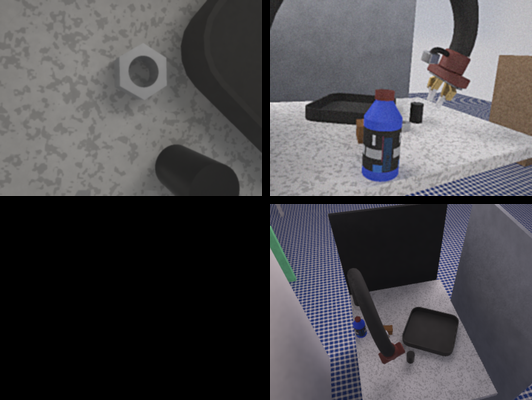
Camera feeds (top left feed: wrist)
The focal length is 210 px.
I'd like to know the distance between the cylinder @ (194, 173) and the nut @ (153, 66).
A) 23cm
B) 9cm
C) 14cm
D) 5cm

B

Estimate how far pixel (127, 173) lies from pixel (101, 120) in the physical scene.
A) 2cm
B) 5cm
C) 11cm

B

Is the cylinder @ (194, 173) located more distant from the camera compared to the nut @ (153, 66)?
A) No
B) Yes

A

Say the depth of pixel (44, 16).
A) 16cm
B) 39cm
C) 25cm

A

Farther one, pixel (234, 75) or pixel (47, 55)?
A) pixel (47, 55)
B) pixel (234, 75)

B

